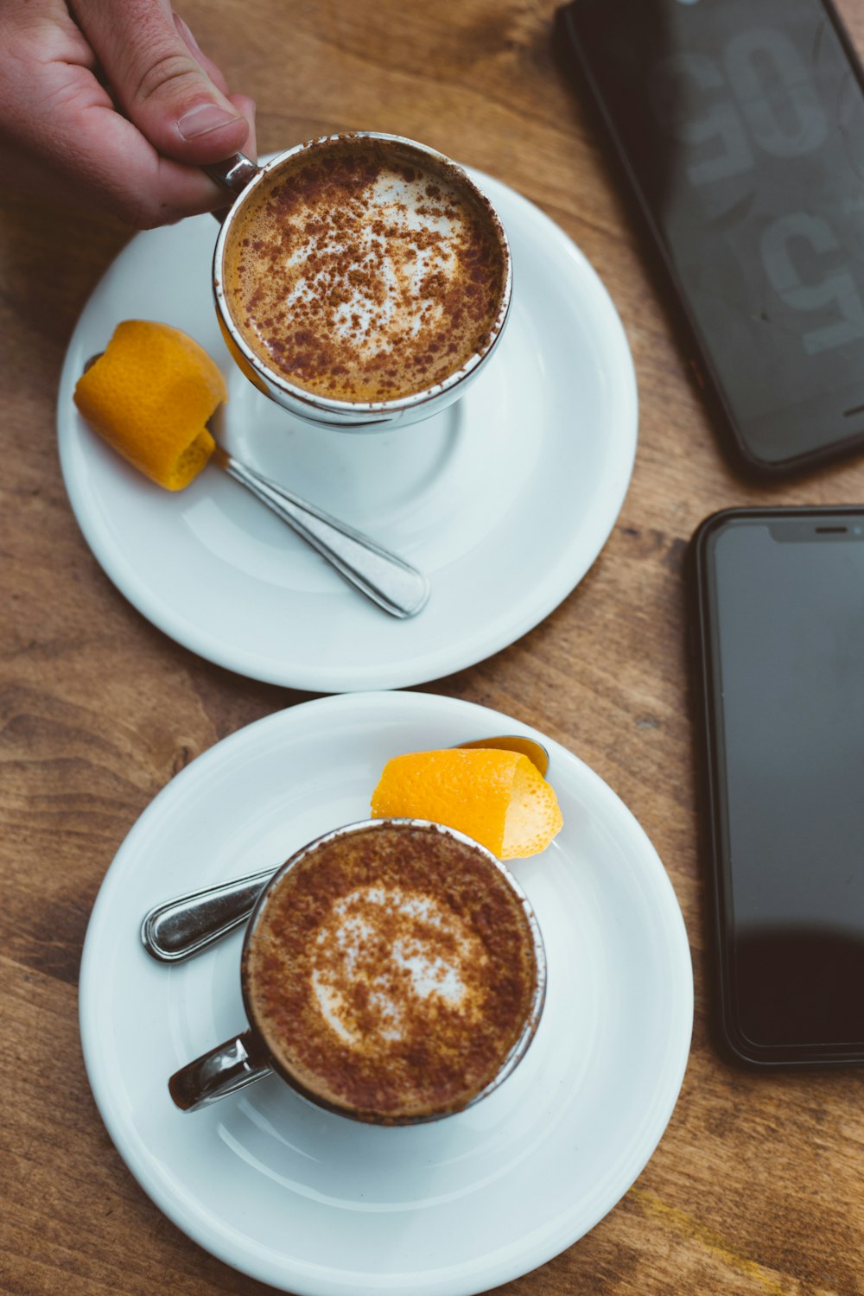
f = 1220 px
**Question:** From this photo, how wide is the orange peel piece at (473, 797)? No need to be exact.
**Answer:** 23 millimeters

**Question:** The rim of cup at (535, 995) less wide than 140 millimeters?
**Answer:** Yes

**Question:** Next: overall length of the metal teaspoon at (238, 894). No need to be exact.
**Answer:** 114 millimeters

**Question:** From this vantage point, how far off is the metal teaspoon at (238, 894)? No need to be exact.
**Answer:** 319 millimeters

**Question:** check: width of the white saucer at (396, 486) < 300 millimeters?
**Answer:** Yes

**Question:** Can I get the width of the coffee drink at (393, 971)? No need to be exact.
**Answer:** 72 millimeters

**Question:** Please estimate the real-world length of the orange peel piece at (473, 797), taking its longest visible dimension. No need to be exact.
**Answer:** 47 millimeters

**Question:** Let's figure out how wide the saucer rim at (457, 645) is. No need to be exact.
**Answer:** 147 millimeters

